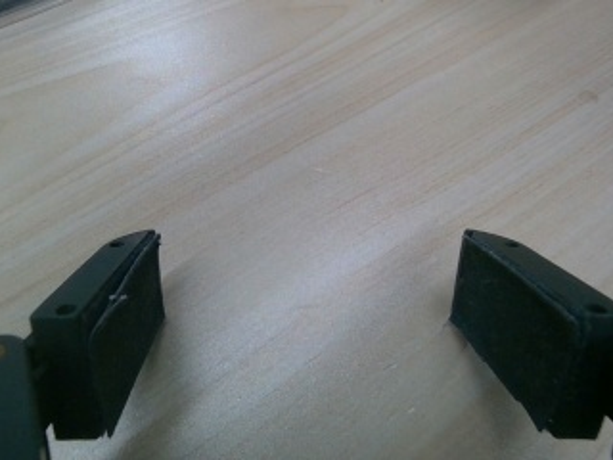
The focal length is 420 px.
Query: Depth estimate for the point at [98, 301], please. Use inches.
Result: It's 2.5 inches away.
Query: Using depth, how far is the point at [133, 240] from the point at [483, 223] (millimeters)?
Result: 95 millimeters
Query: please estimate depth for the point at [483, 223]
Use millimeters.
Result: The depth is 124 millimeters.
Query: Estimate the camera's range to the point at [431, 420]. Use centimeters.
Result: Roughly 9.7 centimeters from the viewpoint.
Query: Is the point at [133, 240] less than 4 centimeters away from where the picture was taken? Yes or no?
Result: No
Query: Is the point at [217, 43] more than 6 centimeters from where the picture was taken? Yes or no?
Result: Yes
